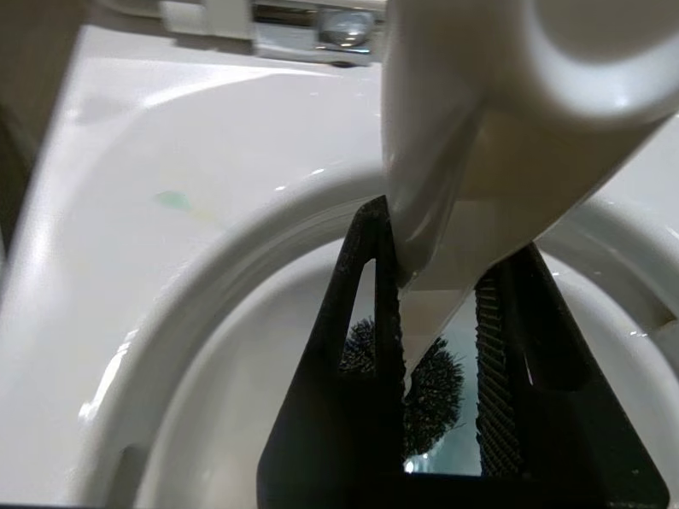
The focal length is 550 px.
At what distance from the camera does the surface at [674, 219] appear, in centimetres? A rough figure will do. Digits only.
24
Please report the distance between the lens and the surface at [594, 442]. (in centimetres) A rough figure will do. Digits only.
7
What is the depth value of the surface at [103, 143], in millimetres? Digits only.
253
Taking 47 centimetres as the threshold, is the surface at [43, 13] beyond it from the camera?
Yes
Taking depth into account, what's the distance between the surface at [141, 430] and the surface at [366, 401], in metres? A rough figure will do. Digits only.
0.19
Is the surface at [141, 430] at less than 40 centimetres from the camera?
Yes
